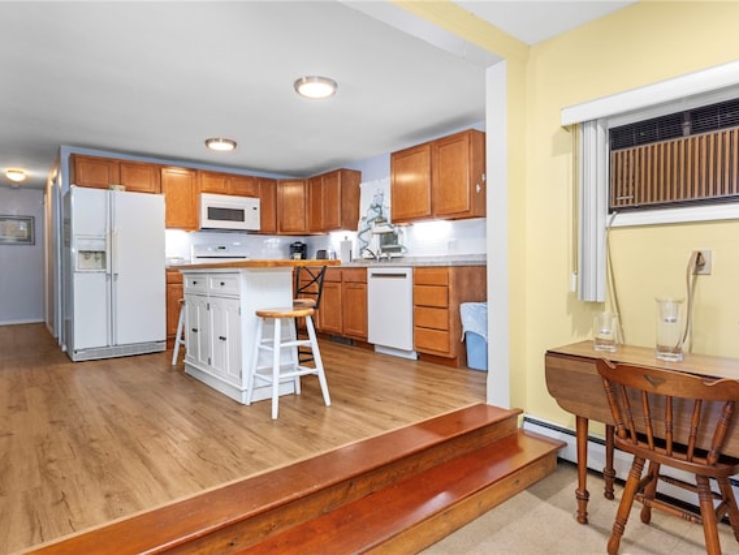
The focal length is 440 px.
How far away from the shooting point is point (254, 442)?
2.17 m

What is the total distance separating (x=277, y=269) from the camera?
289 centimetres

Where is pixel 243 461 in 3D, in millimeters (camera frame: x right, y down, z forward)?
(-556, 815, 1957)

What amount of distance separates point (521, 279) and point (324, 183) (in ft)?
12.2

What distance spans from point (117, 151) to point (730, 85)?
534 centimetres

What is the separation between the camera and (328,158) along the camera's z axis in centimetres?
548

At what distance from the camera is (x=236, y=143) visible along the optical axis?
4.71 metres

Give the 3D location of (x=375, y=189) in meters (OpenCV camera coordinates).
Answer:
(0.07, -1.07, 5.41)

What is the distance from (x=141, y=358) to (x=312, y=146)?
2.82m

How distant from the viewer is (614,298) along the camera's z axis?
7.50 ft

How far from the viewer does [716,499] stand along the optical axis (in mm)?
1883

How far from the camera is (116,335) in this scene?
4.34 metres

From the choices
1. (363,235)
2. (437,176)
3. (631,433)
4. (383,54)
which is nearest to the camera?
(631,433)

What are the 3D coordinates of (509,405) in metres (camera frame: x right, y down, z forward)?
(0.81, 0.74, 2.59)

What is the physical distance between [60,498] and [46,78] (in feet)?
9.18

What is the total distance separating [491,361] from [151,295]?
355cm

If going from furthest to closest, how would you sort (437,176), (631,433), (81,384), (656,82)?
(437,176) > (81,384) > (656,82) > (631,433)

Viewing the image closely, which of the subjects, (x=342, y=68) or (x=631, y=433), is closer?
(x=631, y=433)

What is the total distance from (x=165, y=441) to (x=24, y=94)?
9.53 ft

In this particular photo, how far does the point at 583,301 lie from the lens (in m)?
2.38

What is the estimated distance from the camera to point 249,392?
2778 millimetres

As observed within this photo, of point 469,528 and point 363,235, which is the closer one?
point 469,528

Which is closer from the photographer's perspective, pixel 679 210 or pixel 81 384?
pixel 679 210
